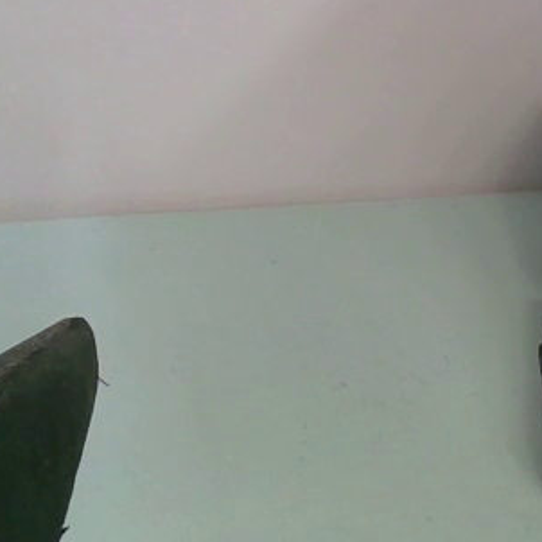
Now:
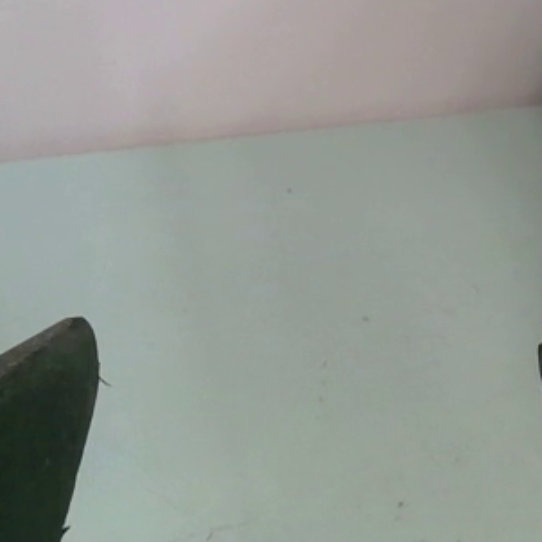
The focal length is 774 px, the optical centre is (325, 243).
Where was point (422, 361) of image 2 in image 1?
[396, 426]
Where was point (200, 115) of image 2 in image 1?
[191, 187]
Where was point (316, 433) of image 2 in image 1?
[296, 490]
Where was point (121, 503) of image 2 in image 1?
out of view
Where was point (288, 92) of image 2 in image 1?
[275, 169]
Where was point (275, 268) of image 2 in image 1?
[259, 333]
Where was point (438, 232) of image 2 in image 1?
[412, 305]
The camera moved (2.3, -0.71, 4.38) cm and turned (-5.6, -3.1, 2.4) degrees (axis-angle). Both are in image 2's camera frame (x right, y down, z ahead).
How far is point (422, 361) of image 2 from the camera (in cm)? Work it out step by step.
In image 1: (396, 426)
Lens distortion: small
Without the rotation = (396, 426) rotated by (5.6, 3.1, -2.4) degrees = (443, 345)
Disparity in x = 443 - 422 = 21 px
Pixels from centre = 443 - 325 = 118 px
Depth = (focal length * move right - pixels from centre * move ahead) / disparity = (774 * 2.3 - 118 * 4.38) / 21 = (1780.2 - 516.84) / 21 = 1263.36 / 21 = 60.2 cm
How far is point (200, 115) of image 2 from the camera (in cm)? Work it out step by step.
In image 1: (191, 187)
Lens distortion: small
Without the rotation = (191, 187) rotated by (5.6, 3.1, -2.4) degrees = (229, 116)
Disparity in x = 229 - 200 = 29 px
Pixels from centre = 229 - 325 = -96 px
Depth = (focal length * move right - pixels from centre * move ahead) / disparity = (774 * 2.3 - (-96) * 4.38) / 29 = (1780.2 - (-420.48)) / 29 = 2200.68 / 29 = 75.9 cm
